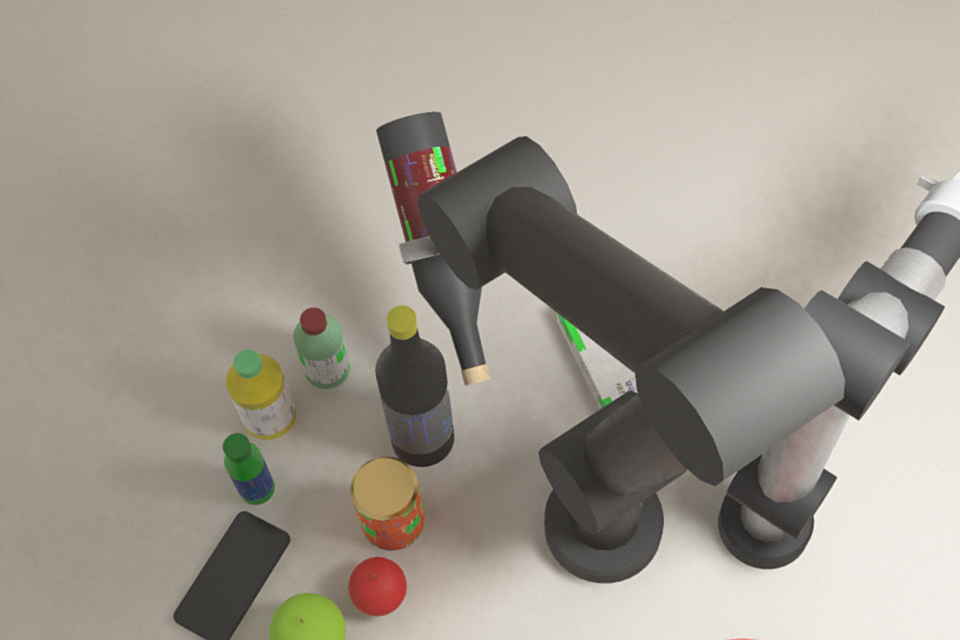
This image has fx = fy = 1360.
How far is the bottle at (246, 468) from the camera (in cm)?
146.7
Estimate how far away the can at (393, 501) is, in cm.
146.3
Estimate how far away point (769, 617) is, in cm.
150.8
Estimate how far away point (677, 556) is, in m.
1.54
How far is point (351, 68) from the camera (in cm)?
188.9
